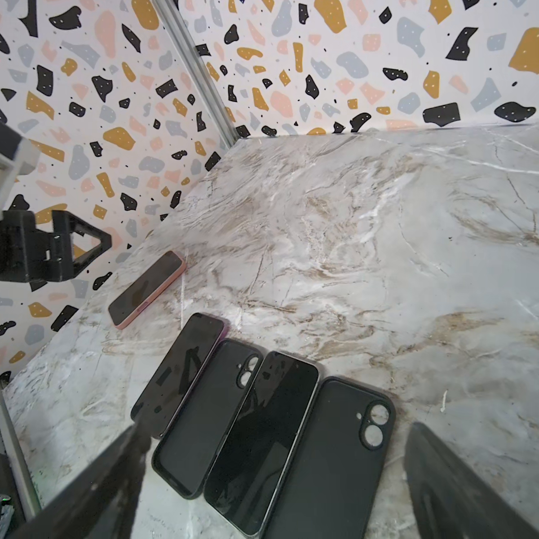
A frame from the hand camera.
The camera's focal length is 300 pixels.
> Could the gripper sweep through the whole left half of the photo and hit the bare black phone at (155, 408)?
yes
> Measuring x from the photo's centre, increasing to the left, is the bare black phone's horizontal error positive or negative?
positive
